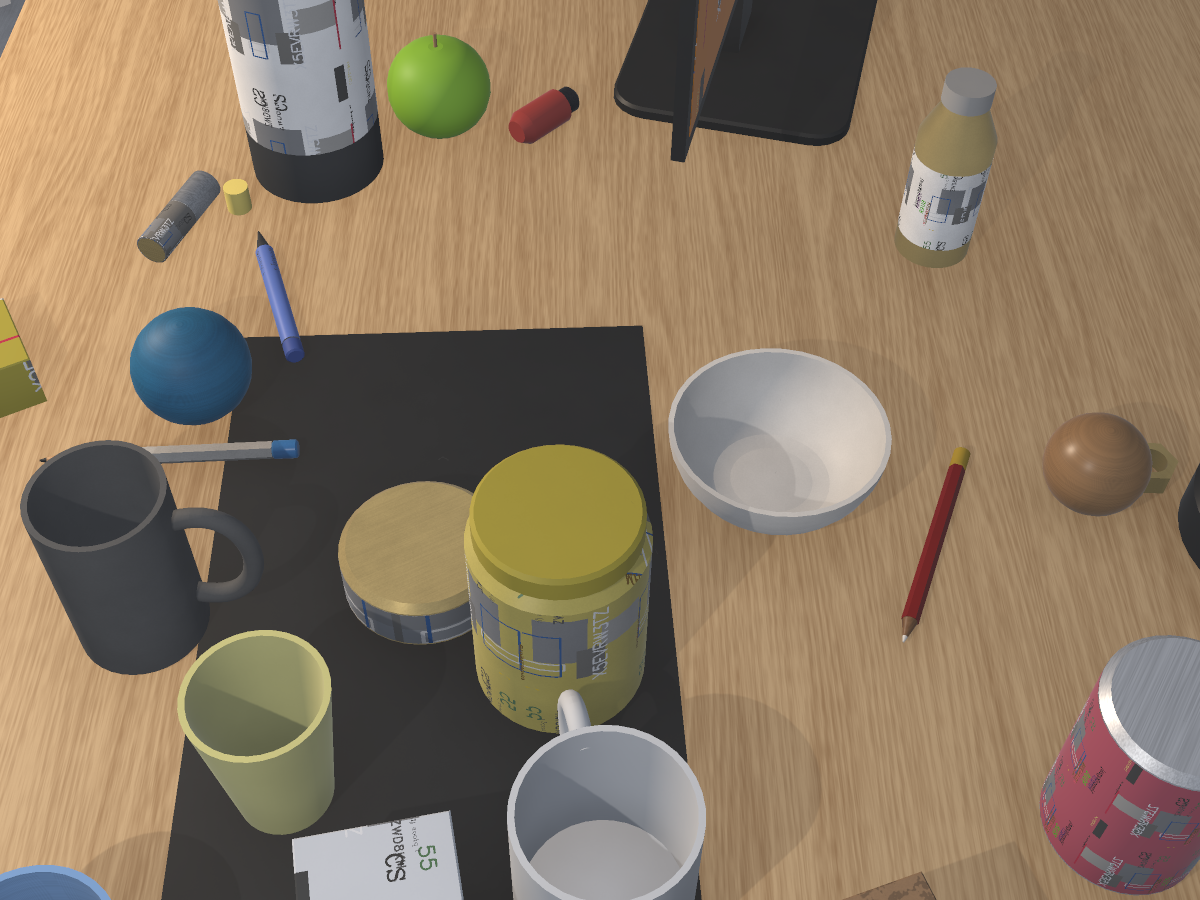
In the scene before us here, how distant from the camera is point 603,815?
0.674 m

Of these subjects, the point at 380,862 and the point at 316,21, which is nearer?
the point at 380,862

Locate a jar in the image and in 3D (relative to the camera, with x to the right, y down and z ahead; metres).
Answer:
[558,583], at (-0.018, 0.056, 0.614)

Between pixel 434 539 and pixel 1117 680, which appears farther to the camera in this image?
pixel 434 539

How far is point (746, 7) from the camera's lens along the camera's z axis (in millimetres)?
1059

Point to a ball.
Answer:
[1097, 464]

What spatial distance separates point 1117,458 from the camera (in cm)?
76.4

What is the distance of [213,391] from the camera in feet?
2.615

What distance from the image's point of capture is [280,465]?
81.8cm

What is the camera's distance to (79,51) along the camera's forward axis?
1073mm

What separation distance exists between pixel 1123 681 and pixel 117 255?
65.8 centimetres

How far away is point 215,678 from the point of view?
644mm

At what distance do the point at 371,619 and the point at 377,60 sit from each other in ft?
1.656

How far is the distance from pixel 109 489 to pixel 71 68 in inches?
18.82

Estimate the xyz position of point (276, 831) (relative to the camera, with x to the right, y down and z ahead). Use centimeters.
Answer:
(-15.0, 17.6, 67.1)

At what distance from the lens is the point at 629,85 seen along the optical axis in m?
1.038

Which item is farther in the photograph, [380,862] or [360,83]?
[360,83]

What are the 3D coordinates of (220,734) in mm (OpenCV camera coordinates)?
(-172, 129, 659)

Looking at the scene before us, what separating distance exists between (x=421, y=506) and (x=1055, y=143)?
54.6 centimetres
